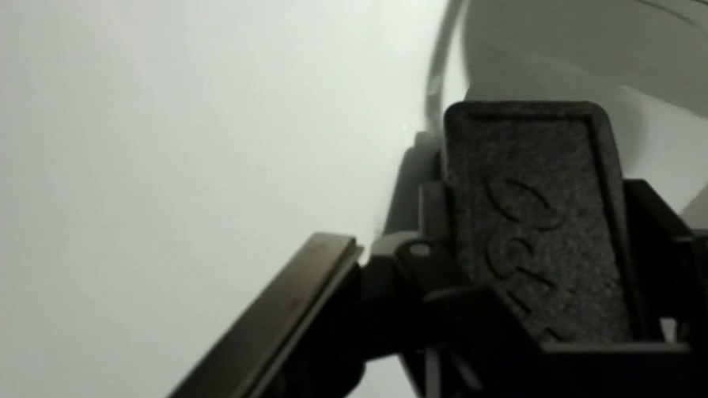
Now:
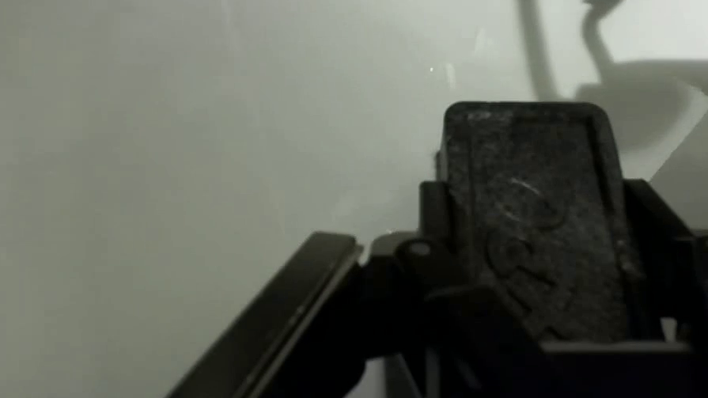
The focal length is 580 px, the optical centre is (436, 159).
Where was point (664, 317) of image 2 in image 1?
on the gripper
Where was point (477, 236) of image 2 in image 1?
moved
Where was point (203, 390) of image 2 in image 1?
on the gripper
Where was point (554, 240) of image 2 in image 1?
moved
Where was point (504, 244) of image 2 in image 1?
moved
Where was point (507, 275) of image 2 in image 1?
moved
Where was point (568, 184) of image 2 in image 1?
moved
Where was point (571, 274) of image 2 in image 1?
moved
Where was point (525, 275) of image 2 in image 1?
moved
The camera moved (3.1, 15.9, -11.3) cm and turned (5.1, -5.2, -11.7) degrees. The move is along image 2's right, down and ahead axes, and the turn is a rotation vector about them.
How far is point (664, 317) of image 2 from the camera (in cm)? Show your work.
Match in image 1: it moves with the camera, so can't triangulate
Depth by eye ~ 13.9 cm
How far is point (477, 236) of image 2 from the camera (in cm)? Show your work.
Match in image 1: it moved, so can't triangulate
Depth by eye ~ 14.4 cm
